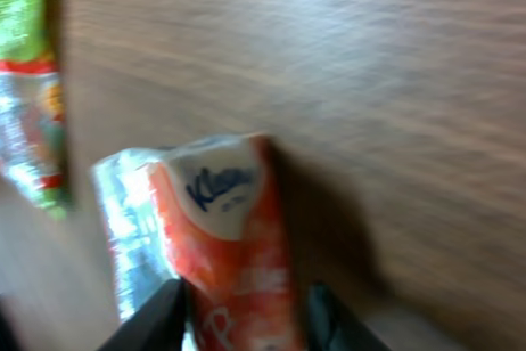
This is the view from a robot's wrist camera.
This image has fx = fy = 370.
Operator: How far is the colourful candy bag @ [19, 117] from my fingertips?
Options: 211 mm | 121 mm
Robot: 211 mm
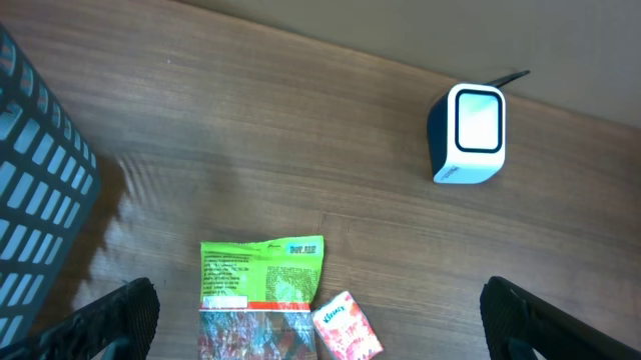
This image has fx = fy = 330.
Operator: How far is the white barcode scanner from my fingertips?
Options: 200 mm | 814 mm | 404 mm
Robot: 404 mm
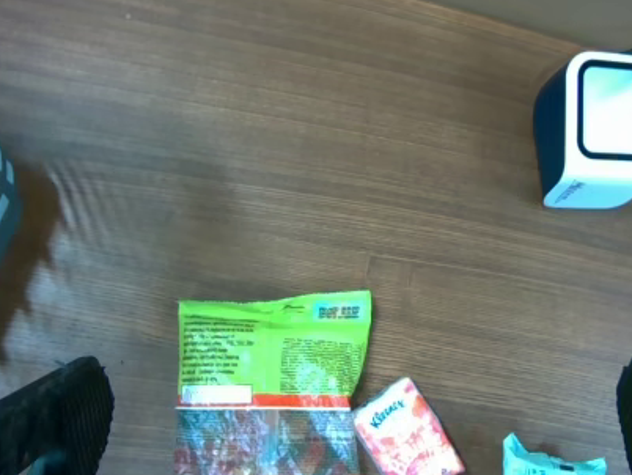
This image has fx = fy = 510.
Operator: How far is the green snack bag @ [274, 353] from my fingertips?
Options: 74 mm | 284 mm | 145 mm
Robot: 284 mm
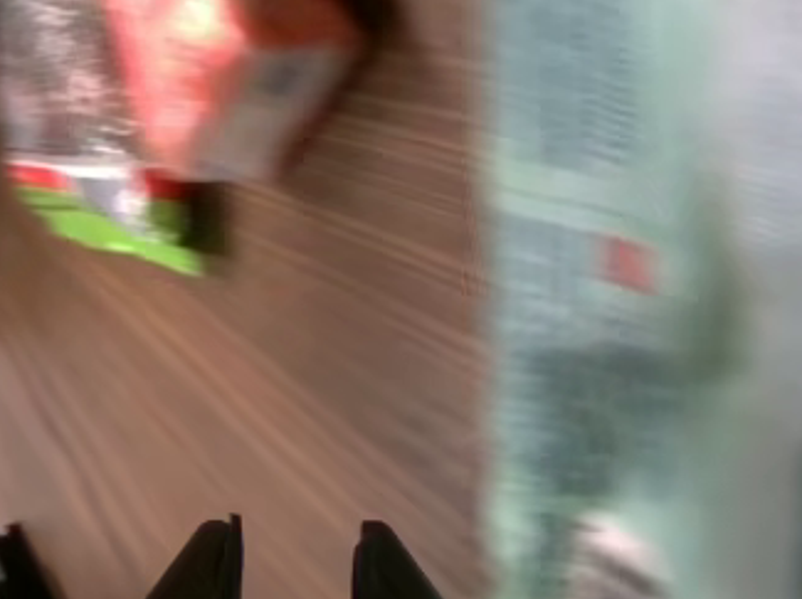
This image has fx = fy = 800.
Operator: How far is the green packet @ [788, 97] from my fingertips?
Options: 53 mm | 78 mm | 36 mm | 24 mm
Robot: 78 mm
